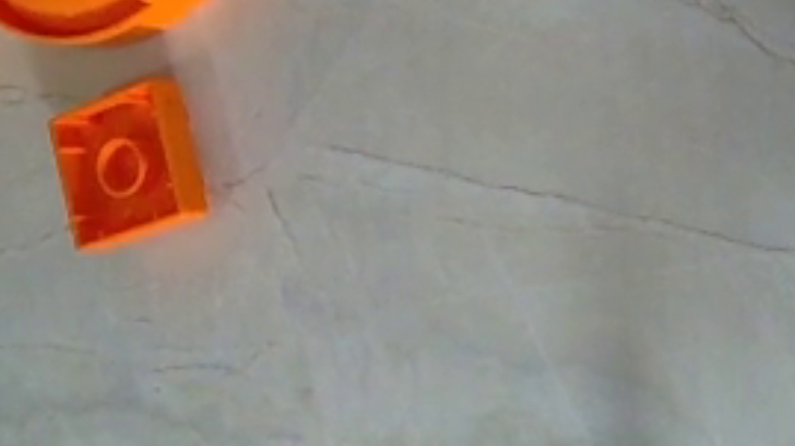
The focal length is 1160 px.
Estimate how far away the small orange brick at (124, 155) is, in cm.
27.2
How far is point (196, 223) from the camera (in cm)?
26.6
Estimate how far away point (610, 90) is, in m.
0.223
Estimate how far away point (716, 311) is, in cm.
21.5
